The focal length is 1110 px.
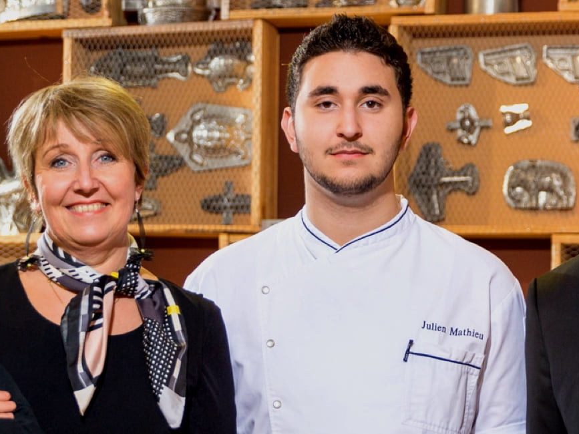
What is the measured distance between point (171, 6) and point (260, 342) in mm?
1993

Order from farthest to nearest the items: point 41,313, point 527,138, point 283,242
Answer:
point 527,138
point 283,242
point 41,313

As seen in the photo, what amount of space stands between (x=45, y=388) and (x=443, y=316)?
0.74m

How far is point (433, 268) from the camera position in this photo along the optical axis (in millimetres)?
2127

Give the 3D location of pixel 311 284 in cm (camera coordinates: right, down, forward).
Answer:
(4, 13, 214)

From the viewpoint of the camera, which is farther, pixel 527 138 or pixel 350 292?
pixel 527 138

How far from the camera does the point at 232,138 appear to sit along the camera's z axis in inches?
152

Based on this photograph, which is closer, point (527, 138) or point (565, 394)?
point (565, 394)

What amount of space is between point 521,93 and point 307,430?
2024 millimetres

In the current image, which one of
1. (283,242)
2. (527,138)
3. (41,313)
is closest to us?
(41,313)

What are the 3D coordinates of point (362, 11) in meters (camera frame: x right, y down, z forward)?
(0.24, -0.67, 3.63)

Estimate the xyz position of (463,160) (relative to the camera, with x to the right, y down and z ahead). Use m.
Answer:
(0.58, -0.19, 3.75)

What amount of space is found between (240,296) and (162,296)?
0.26 metres

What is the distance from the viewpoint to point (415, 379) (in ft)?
6.65

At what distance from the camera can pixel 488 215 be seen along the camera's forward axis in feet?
12.2

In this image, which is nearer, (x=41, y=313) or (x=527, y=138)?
(x=41, y=313)

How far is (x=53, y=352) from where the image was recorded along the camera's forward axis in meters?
1.83

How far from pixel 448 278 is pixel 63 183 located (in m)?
0.74

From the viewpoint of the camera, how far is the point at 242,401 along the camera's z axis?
81.8 inches

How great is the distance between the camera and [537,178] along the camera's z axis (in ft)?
12.0

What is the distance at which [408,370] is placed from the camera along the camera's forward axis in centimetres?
203

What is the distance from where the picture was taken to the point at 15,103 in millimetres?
4185

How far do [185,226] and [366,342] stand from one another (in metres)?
1.76
